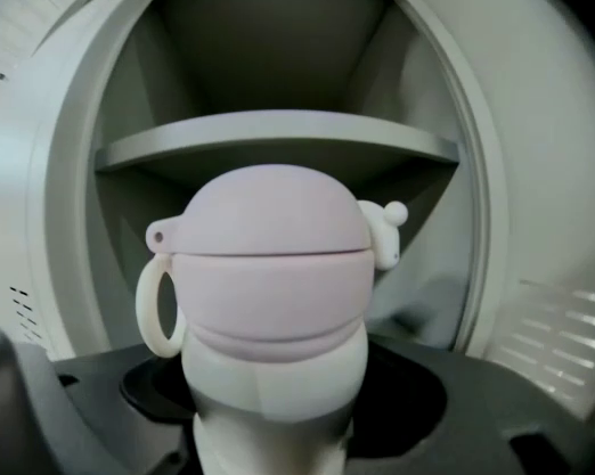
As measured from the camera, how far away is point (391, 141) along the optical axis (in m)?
0.118

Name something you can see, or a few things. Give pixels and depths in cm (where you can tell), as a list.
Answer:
- locker (67, 188)
- cup (277, 293): 4.0 cm

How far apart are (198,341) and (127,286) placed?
0.152 meters

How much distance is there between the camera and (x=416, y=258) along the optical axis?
0.196m

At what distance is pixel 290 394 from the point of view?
0.136ft

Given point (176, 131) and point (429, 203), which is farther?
point (429, 203)

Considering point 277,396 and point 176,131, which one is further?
point 176,131

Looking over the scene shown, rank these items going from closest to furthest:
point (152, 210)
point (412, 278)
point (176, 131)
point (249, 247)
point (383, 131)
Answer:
point (249, 247)
point (176, 131)
point (383, 131)
point (152, 210)
point (412, 278)

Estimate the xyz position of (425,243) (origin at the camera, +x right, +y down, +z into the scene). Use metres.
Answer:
(0.150, 0.005, 0.181)

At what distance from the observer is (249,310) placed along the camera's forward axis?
40mm

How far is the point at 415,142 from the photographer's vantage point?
121 millimetres

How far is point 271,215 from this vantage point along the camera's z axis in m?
0.041

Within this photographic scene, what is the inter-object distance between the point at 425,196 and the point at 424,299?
0.116 meters

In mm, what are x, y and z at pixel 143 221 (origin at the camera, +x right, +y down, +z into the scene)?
(-171, -21, 148)

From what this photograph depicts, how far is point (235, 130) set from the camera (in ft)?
0.330

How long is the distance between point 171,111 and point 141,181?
133mm

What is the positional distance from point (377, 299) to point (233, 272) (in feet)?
0.982

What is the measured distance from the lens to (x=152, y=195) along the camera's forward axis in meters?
0.161
